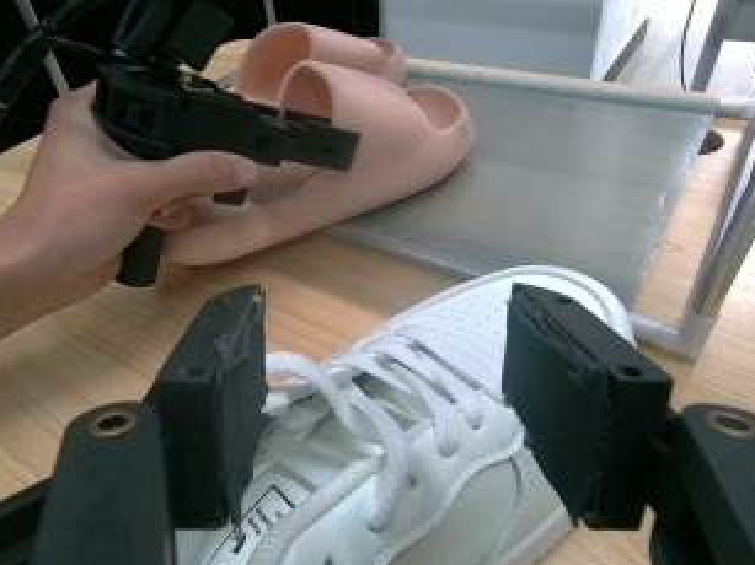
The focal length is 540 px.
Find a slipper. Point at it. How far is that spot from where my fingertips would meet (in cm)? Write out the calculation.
Where the fingertips would meet: at (382, 334), depth ~ 11.2 cm
Slipper: at (288, 42), depth ~ 43.6 cm
Ahead = object depth - fingertip depth = 43.6 - 11.2 = 32.4 cm
Right of the fingertips ~ -5.0 cm
Down from the fingertips ~ -21.5 cm
Total distance = sqrt(ahead**2 + right**2 + down**2) = sqrt(32.4**2 + (-5.0)**2 + (-21.5)**2) = 39.2 cm
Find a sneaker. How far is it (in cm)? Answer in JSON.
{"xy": [402, 497], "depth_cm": 12.3}
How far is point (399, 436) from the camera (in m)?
0.127
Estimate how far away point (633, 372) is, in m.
0.070
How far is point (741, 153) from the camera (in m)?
0.360
